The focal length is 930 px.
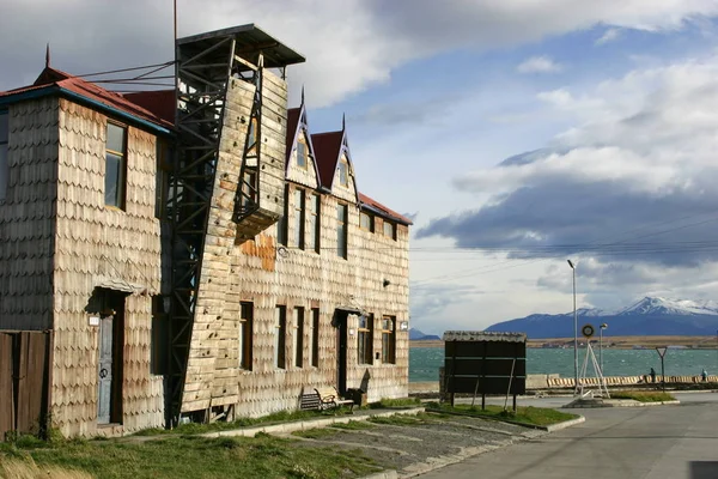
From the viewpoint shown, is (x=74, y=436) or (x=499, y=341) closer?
(x=74, y=436)

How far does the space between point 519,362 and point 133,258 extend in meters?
15.1

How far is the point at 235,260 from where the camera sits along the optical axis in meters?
23.9

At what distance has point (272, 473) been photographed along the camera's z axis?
15.3 m

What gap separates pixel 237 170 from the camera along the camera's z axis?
23.1 meters

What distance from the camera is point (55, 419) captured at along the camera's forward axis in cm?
1817

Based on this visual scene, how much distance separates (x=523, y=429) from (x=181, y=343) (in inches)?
445

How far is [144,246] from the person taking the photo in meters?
21.3

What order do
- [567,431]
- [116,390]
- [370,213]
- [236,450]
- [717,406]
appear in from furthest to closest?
[717,406] → [370,213] → [567,431] → [116,390] → [236,450]

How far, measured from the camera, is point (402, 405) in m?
32.0

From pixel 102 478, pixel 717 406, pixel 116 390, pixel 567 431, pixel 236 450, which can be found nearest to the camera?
pixel 102 478

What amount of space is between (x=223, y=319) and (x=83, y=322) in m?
4.81

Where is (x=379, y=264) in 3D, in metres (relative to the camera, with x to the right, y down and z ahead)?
(0.79, 0.93, 35.31)

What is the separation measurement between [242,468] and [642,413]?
2567 centimetres

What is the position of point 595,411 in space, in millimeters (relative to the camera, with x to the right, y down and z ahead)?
(10000, 7266, 39438)

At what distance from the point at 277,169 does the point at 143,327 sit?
18.8 feet

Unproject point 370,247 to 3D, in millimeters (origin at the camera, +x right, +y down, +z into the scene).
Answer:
(420, 287, 34438)

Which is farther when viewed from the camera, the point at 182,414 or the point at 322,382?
the point at 322,382

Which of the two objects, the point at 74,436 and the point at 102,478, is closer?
the point at 102,478

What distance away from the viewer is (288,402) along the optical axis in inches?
1098

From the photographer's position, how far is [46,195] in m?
18.7

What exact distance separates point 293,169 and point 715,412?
824 inches

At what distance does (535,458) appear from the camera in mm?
20750
